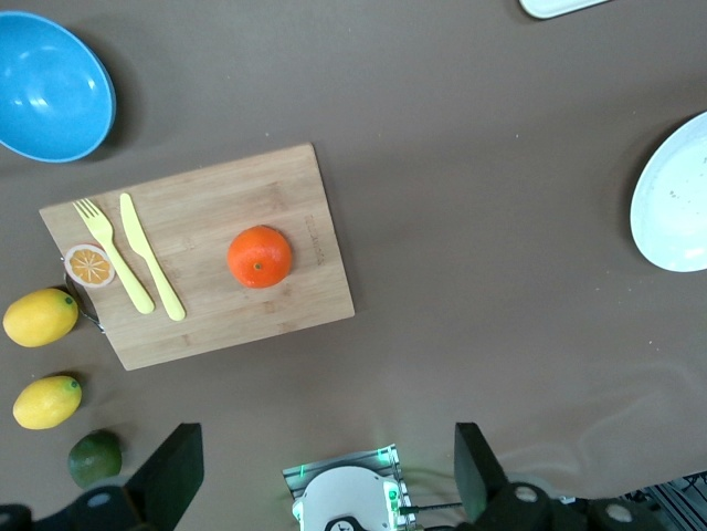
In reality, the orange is 7.6 cm wide.
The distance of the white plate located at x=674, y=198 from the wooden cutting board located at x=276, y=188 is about 54.1 cm.
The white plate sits 58.7 cm from the camera.
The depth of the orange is 49.2 cm.
